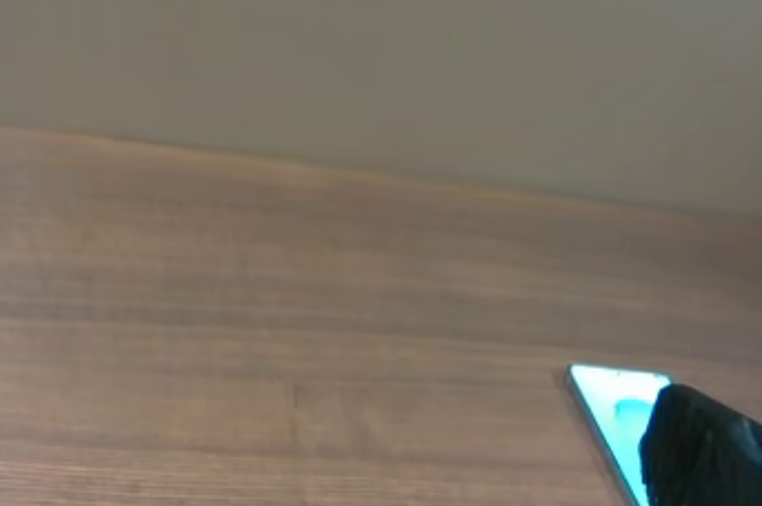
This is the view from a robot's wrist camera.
How far should I advance the hand so its fingertips are level with the phone at column 618, row 391 in meters? Return JSON.

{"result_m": 0.258}

Compute the lateral displacement of the phone at column 618, row 391 from the center of the fingertips. Report lengths in meters. Return JSON. Count right as positive.

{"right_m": 0.191}

